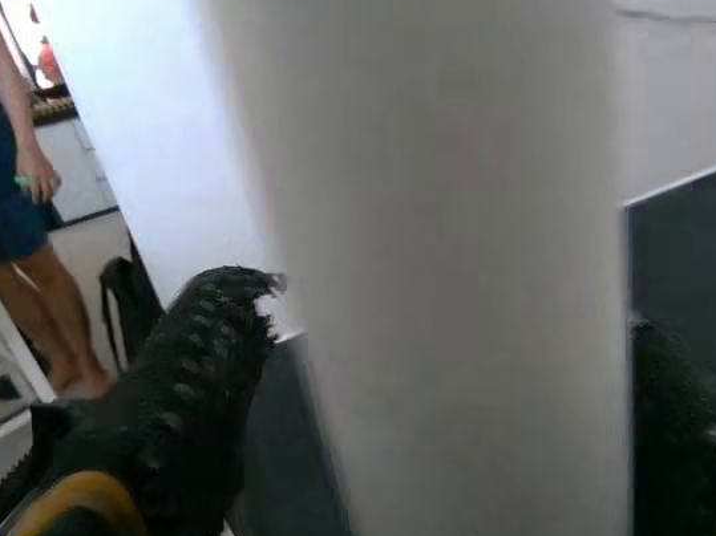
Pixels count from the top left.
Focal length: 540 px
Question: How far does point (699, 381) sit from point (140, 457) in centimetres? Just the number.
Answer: 6.6

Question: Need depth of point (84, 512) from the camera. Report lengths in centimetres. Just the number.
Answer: 5.8

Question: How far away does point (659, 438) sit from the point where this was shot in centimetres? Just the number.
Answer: 6.3

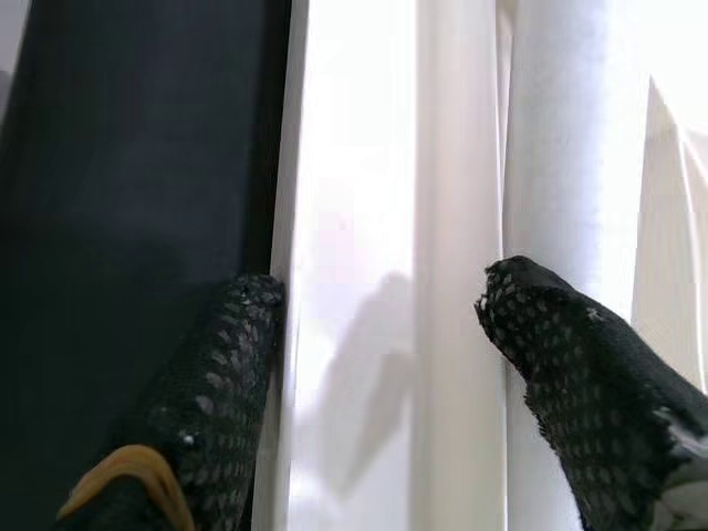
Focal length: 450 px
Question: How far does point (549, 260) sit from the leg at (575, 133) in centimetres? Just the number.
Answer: 2.7

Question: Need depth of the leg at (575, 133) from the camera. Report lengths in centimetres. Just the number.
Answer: 9.5

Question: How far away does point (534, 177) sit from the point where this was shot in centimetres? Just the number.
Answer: 9.9

